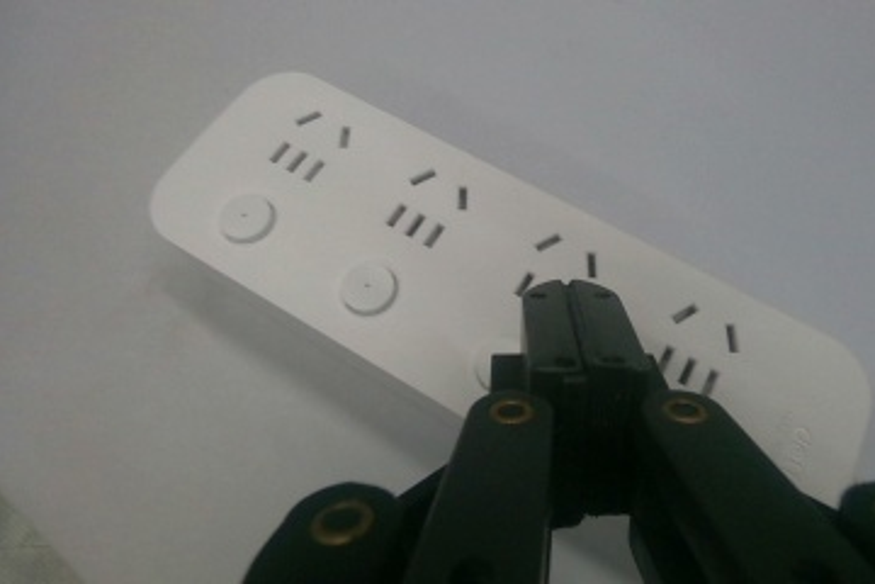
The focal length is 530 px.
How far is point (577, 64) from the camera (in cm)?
21.3
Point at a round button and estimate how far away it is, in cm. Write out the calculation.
Position in the image: (246, 215)
Endpoints: (219, 219), (273, 219)
Apparent size = 273 - 219 = 54 px
Physical size ≈ 1.5 cm
Distance = focal length · physical size / apparent size = 530 · 1.5 / 54 = 14.7 cm
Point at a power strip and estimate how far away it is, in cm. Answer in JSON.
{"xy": [394, 239], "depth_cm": 14.8}
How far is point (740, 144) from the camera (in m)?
0.202
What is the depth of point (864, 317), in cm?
17.8
